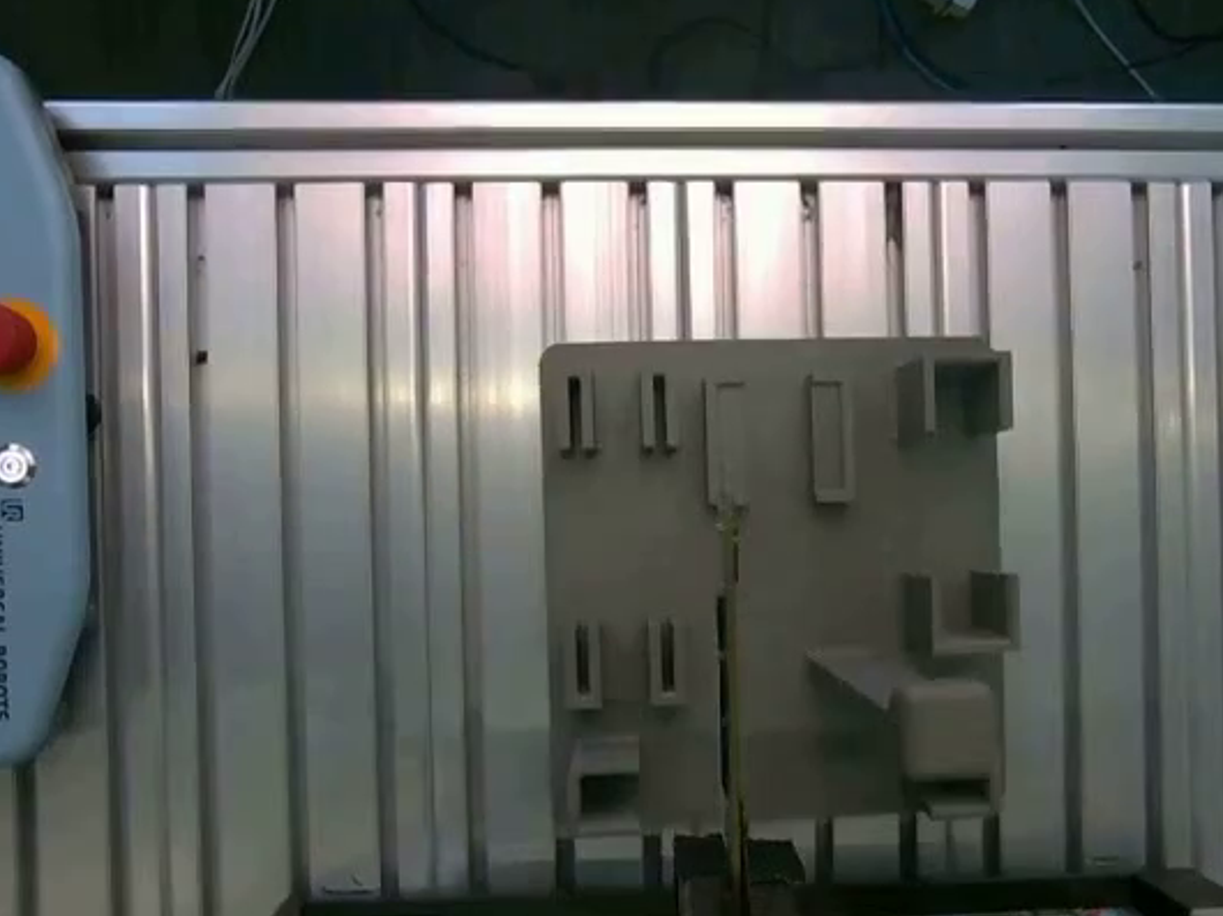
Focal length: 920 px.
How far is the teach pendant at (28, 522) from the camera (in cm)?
38.1
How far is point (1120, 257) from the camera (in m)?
0.430
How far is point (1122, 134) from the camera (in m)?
0.428
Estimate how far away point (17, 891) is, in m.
0.401
